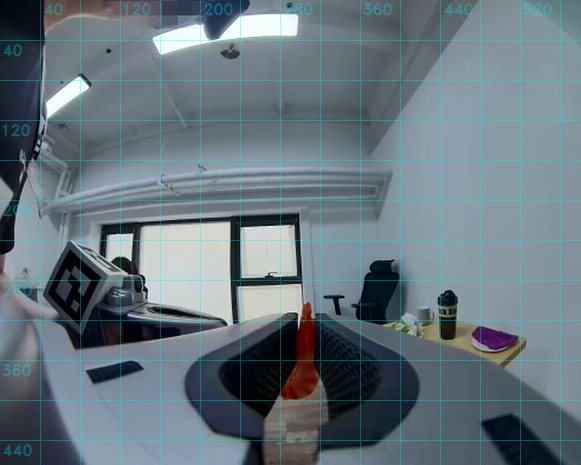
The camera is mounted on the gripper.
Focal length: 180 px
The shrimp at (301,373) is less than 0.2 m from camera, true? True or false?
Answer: true
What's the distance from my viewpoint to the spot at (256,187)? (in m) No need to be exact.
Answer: approx. 2.1 m
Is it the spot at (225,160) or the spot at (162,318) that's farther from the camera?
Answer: the spot at (225,160)
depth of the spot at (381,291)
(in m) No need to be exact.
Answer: approx. 1.7 m
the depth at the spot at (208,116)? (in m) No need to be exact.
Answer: approx. 2.3 m
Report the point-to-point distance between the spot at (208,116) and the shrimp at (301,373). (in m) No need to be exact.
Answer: approx. 3.2 m
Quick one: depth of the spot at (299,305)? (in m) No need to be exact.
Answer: approx. 2.4 m
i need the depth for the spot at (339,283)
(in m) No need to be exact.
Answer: approx. 2.1 m
